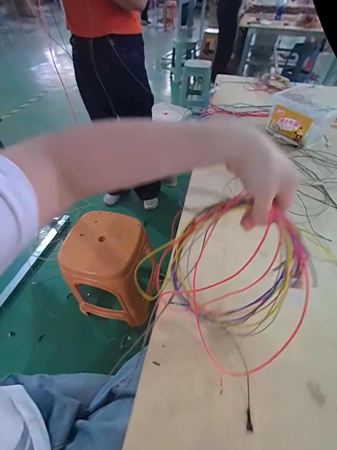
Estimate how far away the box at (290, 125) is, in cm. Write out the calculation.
Edges: (270, 117), (306, 132)
Real span: about 13.9 cm
Span in the image = sqrt((306 - 270)^2 + (132 - 117)^2) = 39 px
Focal length: about 200 px
Depth = focal length * real span / span in the image = 200 * 13.9 / 39 = 71.3 cm
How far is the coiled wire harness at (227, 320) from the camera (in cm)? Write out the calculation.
Edges: (185, 227), (295, 336)
Real span: about 23.3 cm
Span in the image = sqrt((295 - 185)^2 + (336 - 227)^2) = 155 px
Depth = focal length * real span / span in the image = 200 * 23.3 / 155 = 30.1 cm
